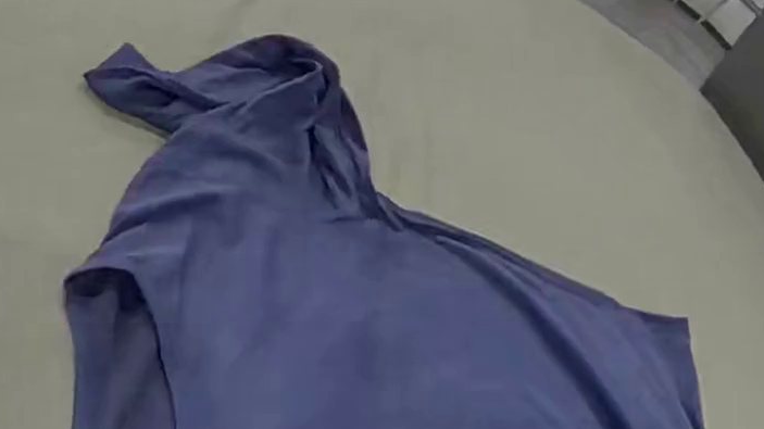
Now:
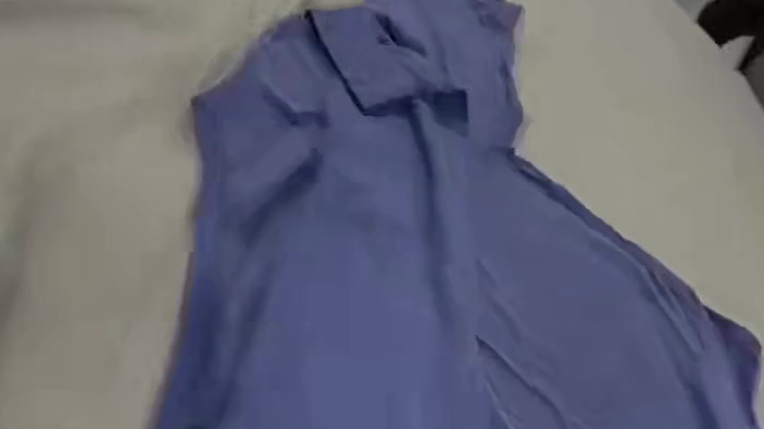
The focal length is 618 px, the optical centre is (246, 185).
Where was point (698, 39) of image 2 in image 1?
[641, 57]
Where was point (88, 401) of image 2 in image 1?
out of view
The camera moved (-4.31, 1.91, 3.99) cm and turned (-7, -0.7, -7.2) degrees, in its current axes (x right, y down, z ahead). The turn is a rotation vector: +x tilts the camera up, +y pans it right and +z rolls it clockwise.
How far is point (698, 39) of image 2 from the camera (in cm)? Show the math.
Same point in image 1: (641, 57)
Lens distortion: too large to triangulate
Estimated depth ≈ 116.0 cm
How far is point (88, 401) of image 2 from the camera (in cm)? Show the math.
Same point in image 1: out of view, so can't triangulate
Estimated depth ≈ 21.7 cm
